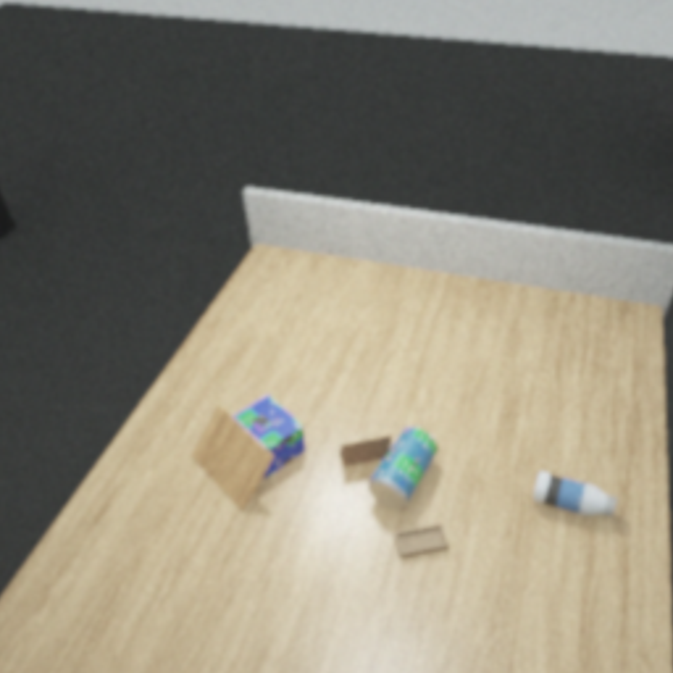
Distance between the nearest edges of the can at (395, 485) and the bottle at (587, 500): 15.9 centimeters
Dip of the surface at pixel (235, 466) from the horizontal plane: 47°
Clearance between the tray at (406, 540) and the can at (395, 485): 3.4 centimeters
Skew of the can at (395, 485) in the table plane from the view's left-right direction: 60°
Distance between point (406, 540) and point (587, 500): 27.1 centimeters
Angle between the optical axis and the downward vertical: 49°
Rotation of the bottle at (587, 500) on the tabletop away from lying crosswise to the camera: 22°
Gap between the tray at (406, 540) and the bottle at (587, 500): 14.4 centimeters
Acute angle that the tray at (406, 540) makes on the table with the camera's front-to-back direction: 83°
